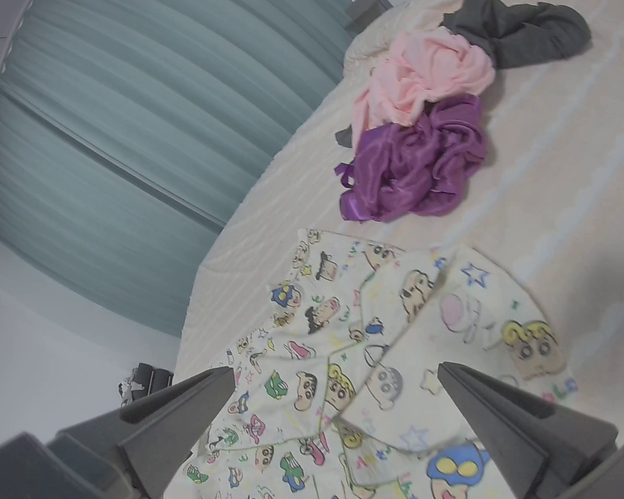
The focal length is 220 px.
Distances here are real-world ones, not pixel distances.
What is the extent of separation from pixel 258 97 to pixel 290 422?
4.929 ft

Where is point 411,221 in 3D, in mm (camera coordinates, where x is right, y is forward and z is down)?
(119, 253, -34)

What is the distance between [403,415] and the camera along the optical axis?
0.510 feet

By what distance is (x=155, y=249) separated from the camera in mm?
1614

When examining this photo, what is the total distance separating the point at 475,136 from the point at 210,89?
1.465 m

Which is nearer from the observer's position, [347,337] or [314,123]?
[347,337]

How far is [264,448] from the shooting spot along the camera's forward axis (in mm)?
247

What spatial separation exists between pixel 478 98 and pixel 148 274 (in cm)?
226.5

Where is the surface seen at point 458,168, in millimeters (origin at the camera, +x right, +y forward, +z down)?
(154, 202, -88)

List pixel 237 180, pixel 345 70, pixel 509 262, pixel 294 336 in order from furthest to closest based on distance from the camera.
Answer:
pixel 237 180 → pixel 345 70 → pixel 294 336 → pixel 509 262

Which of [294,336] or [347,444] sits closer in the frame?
[347,444]

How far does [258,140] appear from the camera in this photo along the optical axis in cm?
133.3

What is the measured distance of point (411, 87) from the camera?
9.52 inches

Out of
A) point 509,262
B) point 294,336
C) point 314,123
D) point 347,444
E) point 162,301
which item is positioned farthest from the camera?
point 162,301

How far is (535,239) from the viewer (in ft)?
0.439

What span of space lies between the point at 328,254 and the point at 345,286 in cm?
6.6

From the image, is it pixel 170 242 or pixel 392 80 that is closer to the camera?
pixel 392 80

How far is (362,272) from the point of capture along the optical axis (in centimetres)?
25.2

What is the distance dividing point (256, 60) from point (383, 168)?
134.6 centimetres

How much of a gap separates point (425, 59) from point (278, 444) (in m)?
0.543

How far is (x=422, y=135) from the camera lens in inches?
9.20

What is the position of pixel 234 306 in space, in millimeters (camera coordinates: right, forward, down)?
(-213, 586, 154)

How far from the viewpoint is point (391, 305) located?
0.208m
